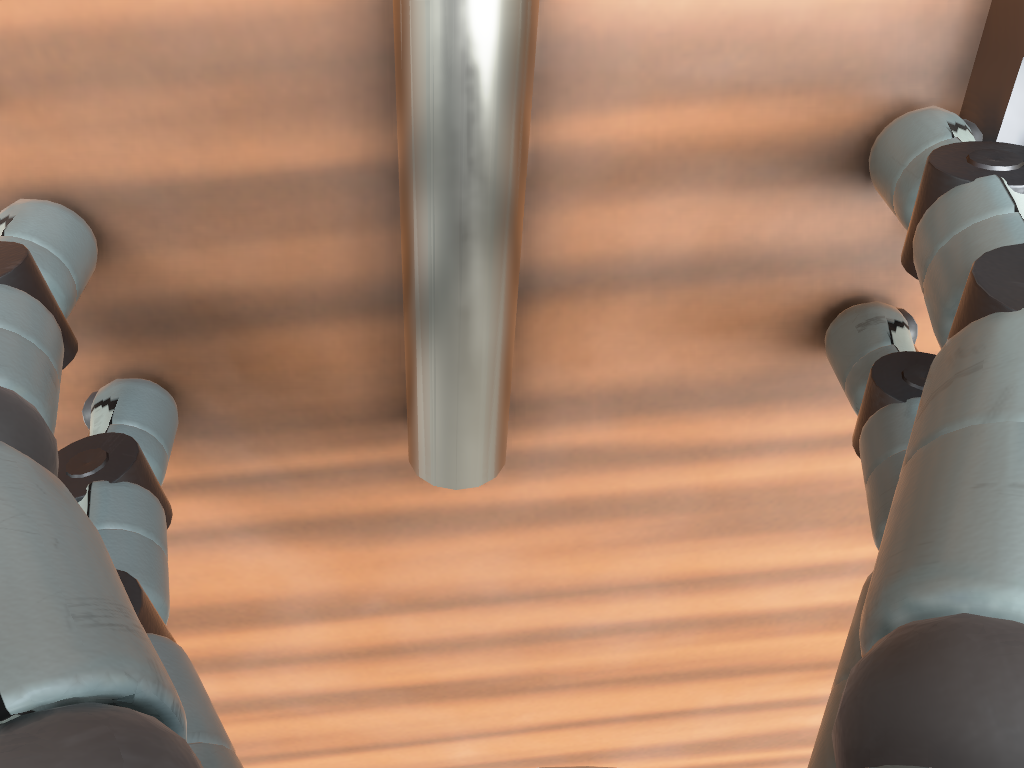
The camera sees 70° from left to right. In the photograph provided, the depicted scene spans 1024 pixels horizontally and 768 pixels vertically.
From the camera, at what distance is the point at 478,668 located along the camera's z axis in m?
0.22

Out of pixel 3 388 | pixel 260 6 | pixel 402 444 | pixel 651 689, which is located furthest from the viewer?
pixel 651 689

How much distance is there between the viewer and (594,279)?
0.14 m

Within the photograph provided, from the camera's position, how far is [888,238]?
139 millimetres

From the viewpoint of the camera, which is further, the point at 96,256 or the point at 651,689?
the point at 651,689

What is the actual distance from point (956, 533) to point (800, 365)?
0.359ft

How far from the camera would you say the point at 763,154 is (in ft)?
0.42

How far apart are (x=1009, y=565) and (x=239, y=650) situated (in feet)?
0.66

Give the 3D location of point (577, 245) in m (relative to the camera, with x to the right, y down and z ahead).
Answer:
(0.012, -0.025, 0.135)

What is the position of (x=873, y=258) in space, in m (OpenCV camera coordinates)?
(0.069, -0.024, 0.141)

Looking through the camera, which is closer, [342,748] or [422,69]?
[422,69]

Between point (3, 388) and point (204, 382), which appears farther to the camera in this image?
point (204, 382)

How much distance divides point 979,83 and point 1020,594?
0.346 feet

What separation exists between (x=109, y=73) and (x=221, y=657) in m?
0.16

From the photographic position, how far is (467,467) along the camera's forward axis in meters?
0.14

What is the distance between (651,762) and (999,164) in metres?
0.23

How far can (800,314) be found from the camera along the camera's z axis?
0.485 ft

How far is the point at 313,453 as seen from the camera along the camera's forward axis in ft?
0.53

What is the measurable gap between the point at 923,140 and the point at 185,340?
132mm

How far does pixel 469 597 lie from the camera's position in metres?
0.20

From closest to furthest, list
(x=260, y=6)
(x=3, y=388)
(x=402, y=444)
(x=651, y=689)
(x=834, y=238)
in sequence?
1. (x=3, y=388)
2. (x=260, y=6)
3. (x=834, y=238)
4. (x=402, y=444)
5. (x=651, y=689)

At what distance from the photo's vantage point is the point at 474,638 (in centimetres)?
20.8

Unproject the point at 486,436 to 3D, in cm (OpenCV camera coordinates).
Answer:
(-0.5, 1.0, 13.7)
